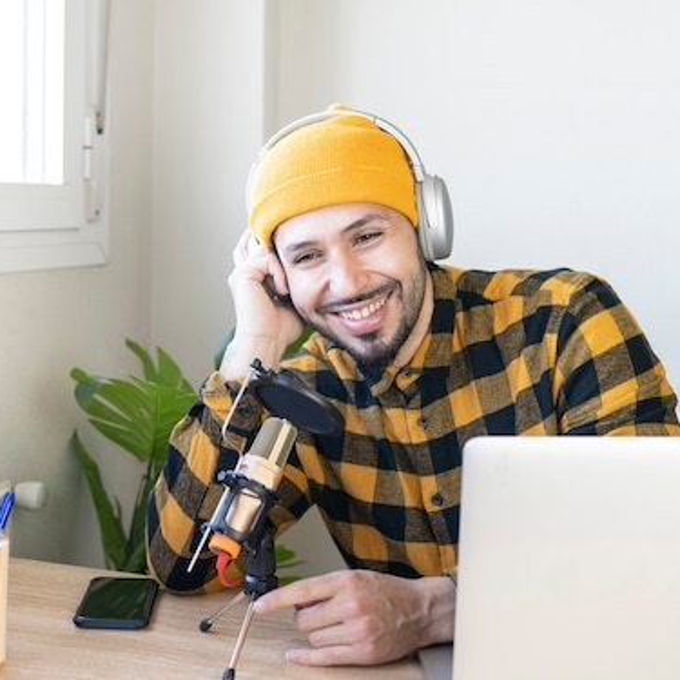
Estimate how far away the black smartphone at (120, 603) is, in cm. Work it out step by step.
Edges: (78, 604), (155, 604)
True size across the line of sight: about 9.5 cm
Apparent size = 155 - 78 = 77 px
Focal length: about 1180 px
Depth = focal length * true size / apparent size = 1180 * 9.5 / 77 = 145.6 cm
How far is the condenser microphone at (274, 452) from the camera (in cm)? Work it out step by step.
Edges: (324, 398), (189, 569)
True size across the line of sight: about 22.3 cm
Apparent size = sqrt((324 - 189)^2 + (569 - 398)^2) = 218 px
Depth = focal length * true size / apparent size = 1180 * 22.3 / 218 = 120.7 cm
